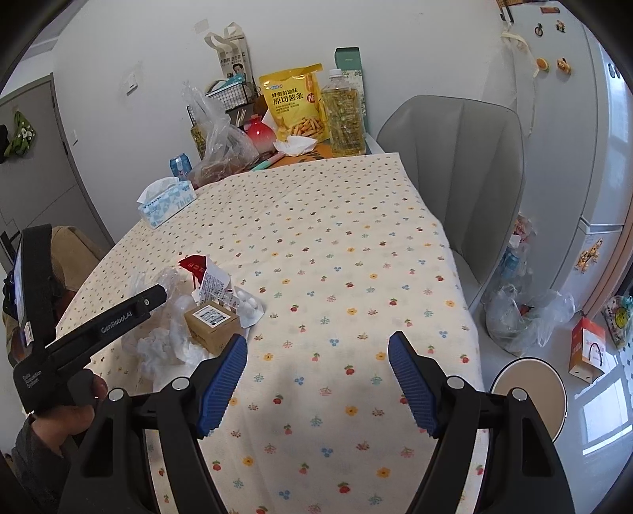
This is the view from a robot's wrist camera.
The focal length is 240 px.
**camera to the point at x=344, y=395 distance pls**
around 153 millimetres

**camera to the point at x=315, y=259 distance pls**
around 269 millimetres

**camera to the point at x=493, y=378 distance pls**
around 697 millimetres

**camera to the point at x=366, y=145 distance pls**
around 627 millimetres

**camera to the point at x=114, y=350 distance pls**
around 213 millimetres

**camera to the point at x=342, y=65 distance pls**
around 632 millimetres

